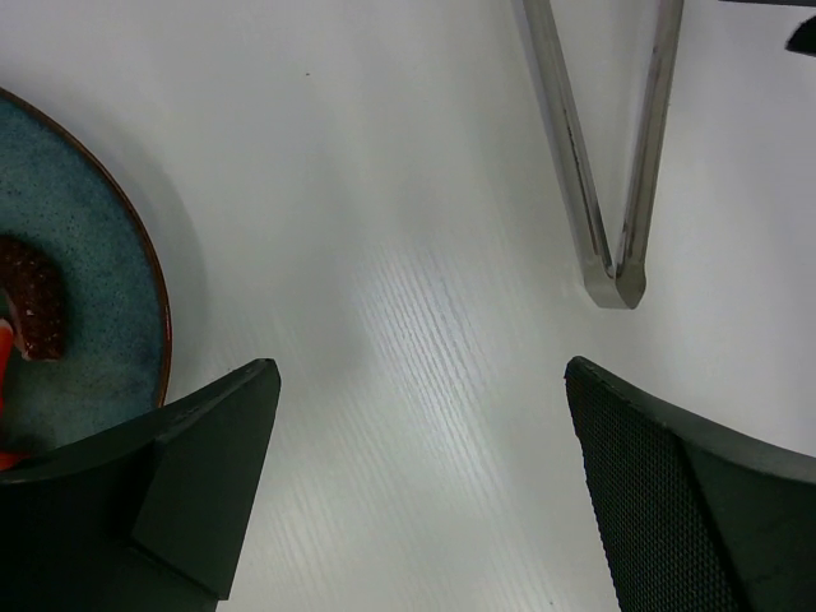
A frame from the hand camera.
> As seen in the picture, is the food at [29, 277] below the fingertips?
No.
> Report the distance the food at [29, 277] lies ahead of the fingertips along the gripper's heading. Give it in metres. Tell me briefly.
Approx. 0.044 m.
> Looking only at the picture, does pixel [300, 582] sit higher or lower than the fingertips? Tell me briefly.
In the picture, pixel [300, 582] appears lower than the fingertips.
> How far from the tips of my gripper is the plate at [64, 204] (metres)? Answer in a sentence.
It's 0.158 m.
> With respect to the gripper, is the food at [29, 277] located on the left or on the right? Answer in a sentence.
The answer is left.
